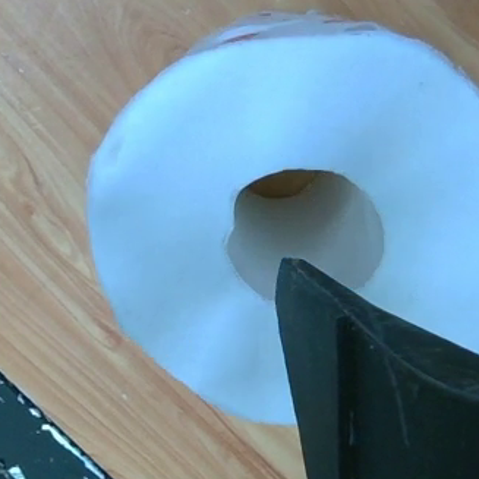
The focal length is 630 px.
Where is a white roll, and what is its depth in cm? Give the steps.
Pixel: (302, 91)
Opposite edges: (199, 394), (424, 44)
Apparent span = sqrt((424 - 199)^2 + (394 - 44)^2) = 416 px
Physical span ≈ 10.6 cm
Distance from the camera = focal length * physical span / apparent span = 630 * 10.6 / 416 = 16.1 cm
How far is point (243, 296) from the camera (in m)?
0.164
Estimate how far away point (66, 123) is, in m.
0.278
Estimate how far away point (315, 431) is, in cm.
11.3
